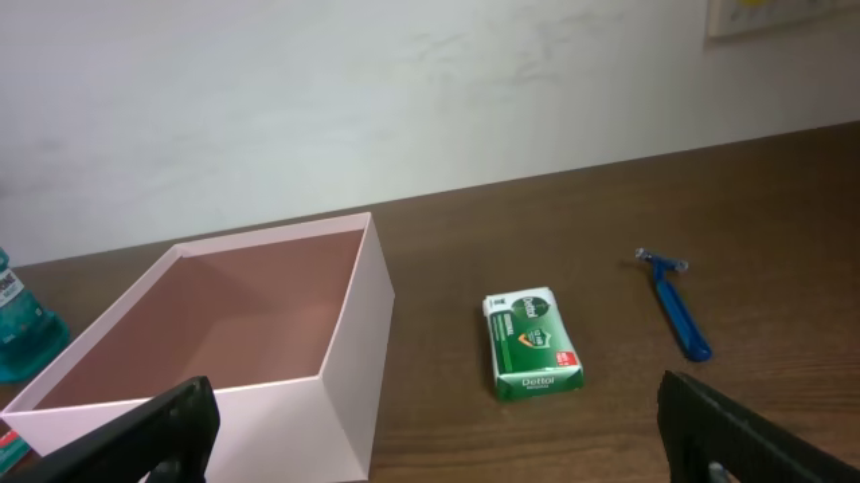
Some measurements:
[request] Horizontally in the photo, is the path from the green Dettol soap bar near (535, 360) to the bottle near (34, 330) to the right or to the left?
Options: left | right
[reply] left
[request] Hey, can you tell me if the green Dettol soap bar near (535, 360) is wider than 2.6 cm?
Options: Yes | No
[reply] Yes
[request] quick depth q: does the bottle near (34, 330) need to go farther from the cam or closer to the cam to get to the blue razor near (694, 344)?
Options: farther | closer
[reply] closer
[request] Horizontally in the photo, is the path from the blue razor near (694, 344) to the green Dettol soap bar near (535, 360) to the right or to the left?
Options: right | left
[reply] left
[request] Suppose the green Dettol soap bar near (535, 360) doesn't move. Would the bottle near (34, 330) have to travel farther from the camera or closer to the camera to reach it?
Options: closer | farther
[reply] closer
